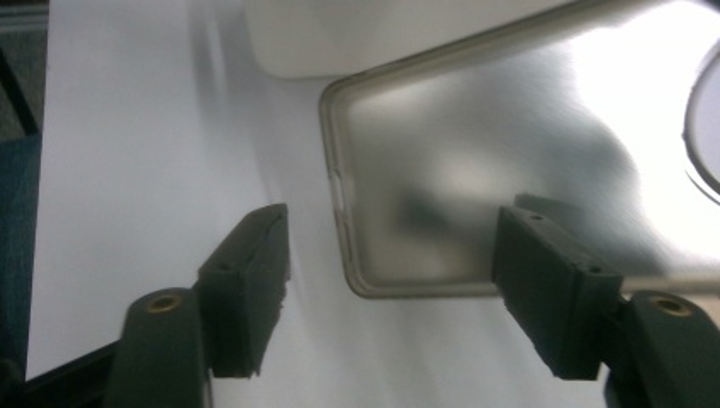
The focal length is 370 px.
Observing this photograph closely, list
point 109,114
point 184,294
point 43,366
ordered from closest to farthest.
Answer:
point 184,294
point 43,366
point 109,114

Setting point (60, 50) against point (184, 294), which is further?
point (60, 50)

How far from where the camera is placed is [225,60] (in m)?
0.230

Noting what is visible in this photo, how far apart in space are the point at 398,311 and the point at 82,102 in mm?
205

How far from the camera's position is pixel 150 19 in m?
0.235

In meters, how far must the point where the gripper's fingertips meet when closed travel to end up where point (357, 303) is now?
0.080

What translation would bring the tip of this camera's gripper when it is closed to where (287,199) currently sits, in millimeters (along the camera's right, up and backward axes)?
(-47, 9, -85)

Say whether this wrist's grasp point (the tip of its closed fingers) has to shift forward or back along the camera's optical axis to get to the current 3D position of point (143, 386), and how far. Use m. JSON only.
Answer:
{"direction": "back", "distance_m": 0.064}

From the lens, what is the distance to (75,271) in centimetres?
16.7

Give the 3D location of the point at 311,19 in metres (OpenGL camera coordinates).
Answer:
(-0.024, 0.094, -0.187)

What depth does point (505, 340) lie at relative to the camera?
0.183 metres

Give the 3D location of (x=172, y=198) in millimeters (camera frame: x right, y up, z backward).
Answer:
(-96, 3, -188)

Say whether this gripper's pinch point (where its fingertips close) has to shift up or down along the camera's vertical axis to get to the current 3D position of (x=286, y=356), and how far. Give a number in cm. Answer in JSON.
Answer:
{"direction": "down", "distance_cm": 6.2}

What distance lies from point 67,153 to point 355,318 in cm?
17.0

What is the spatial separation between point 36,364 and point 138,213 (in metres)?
0.073

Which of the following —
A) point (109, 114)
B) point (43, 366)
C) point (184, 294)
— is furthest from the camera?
point (109, 114)

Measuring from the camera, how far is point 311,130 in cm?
21.8

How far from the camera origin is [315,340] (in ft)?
0.559

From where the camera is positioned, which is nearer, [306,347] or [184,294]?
[184,294]

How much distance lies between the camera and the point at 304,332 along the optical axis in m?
0.171

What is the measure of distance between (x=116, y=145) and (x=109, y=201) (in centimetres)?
3.3

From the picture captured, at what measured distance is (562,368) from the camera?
0.077m

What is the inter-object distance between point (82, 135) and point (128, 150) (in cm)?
2.6

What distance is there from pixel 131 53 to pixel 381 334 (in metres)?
0.218

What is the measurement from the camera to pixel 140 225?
0.180m

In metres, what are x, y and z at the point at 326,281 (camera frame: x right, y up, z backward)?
(-0.016, -0.038, -0.182)
